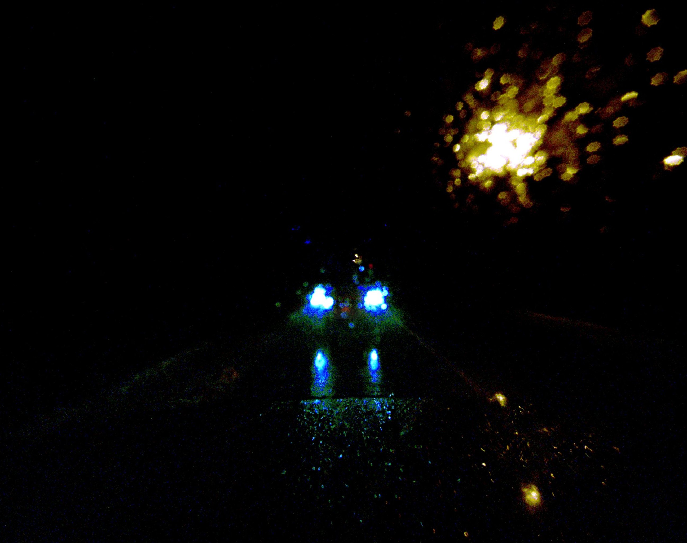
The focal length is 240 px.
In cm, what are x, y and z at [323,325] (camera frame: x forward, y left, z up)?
(616, 55, -130)

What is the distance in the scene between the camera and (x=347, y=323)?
6.03 m

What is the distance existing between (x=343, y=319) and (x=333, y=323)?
14.4 inches

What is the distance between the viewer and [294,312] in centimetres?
1012

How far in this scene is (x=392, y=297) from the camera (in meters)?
15.3

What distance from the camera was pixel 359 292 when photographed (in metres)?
6.91

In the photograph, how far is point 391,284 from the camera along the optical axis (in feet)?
90.5

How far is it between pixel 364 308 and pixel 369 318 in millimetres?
288

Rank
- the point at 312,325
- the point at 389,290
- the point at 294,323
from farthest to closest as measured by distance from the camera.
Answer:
the point at 389,290 > the point at 294,323 > the point at 312,325

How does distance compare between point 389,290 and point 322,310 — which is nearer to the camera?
point 322,310

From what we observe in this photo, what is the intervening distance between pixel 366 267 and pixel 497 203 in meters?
66.0

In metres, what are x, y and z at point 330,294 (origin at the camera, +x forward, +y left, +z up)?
(6.74, 0.39, -0.56)

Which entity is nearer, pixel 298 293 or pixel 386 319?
pixel 386 319

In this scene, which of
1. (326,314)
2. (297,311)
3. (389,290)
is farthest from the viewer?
(389,290)

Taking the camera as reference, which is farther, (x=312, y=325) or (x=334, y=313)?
(x=312, y=325)

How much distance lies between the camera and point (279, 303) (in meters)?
12.9

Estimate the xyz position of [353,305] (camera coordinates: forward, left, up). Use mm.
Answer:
(6087, -217, -789)

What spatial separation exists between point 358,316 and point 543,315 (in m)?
6.92

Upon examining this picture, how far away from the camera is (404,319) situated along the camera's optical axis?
8447 millimetres

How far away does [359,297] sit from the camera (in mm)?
6378

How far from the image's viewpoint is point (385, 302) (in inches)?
510

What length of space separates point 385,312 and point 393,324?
92.6 inches

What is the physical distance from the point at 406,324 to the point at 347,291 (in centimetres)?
223
